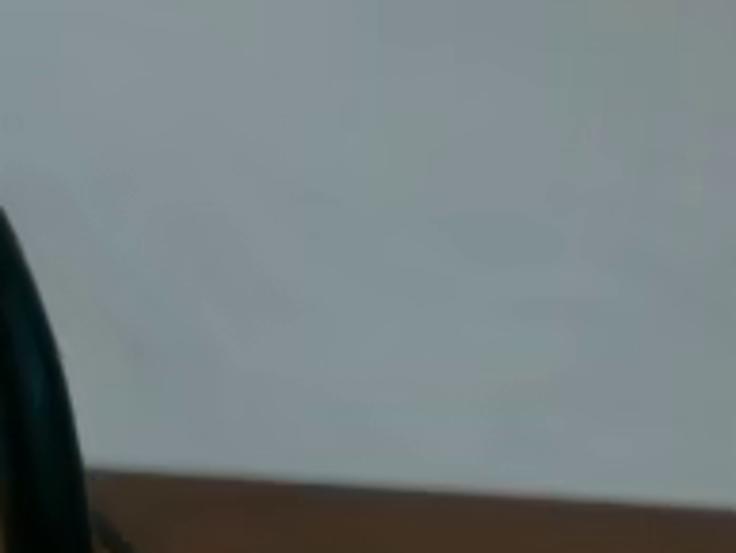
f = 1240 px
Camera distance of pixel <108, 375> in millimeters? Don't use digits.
five hundred twenty-four millimetres
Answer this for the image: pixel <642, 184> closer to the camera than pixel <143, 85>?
no
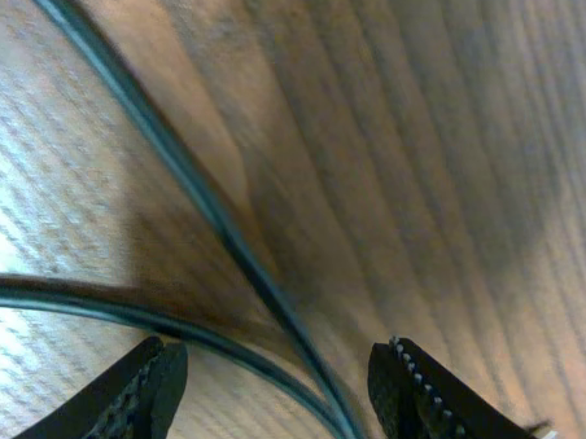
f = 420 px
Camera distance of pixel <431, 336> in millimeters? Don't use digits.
one hundred thirty-two millimetres
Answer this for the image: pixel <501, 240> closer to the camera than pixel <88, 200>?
no
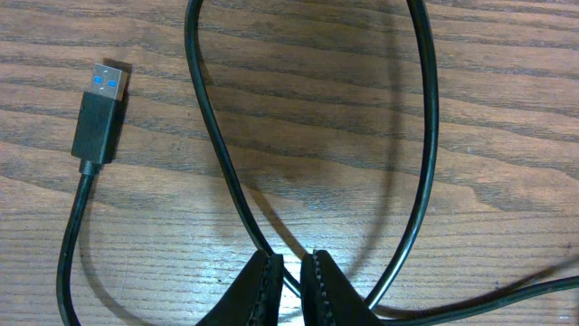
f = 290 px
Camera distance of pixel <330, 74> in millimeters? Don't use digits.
one hundred twenty-seven millimetres
